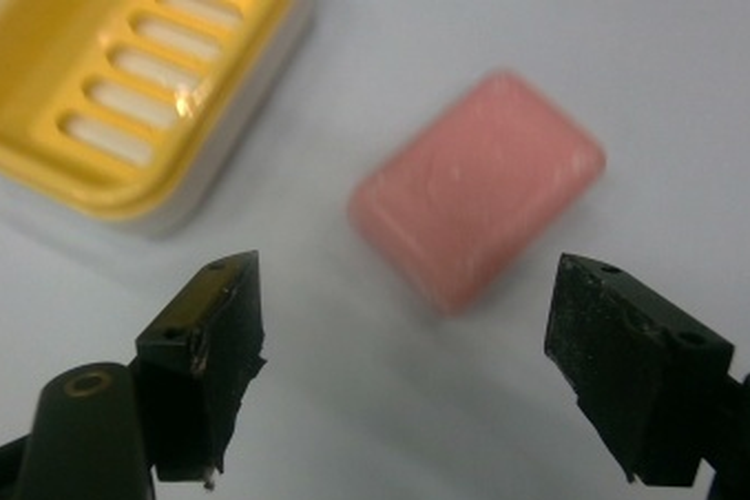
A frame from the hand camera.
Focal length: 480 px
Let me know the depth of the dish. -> Looks like 152 mm.
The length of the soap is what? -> close to 78 mm
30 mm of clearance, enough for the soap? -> No.
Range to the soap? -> About 152 mm.
